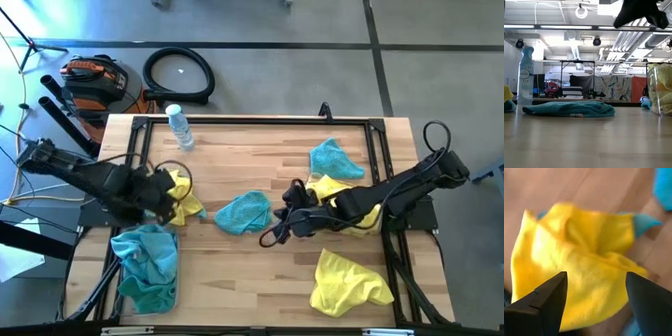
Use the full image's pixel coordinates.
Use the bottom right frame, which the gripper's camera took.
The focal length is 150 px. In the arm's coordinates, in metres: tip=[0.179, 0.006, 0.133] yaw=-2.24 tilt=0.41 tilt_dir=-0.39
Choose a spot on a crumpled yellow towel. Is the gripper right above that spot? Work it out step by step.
Crumpled yellow towel: pixel (574, 261)
Where the gripper would land: (600, 272)
Offset right in the picture ≈ -0.031 m
Offset up in the picture ≈ 0.013 m
Picture right, in the arm's axes = (cos(yaw), sin(yaw)) = (cos(-2.24), sin(-2.24)) = (-0.620, -0.784)
Picture up, in the arm's axes = (-sin(yaw), cos(yaw)) = (0.784, -0.620)
Move = offset right × picture right + offset up × picture up = -0.031 × (-0.620, -0.784) + 0.013 × (0.784, -0.620) = (0.029, 0.016) m
New position = tip + move = (0.179, 0.006) + (0.029, 0.016) = (0.208, 0.022) m
Distance to move = √(0.029² + 0.016²) = 0.033 m
Lined up (within 0.02 m)? 0.033 ≥ 0.02, so no
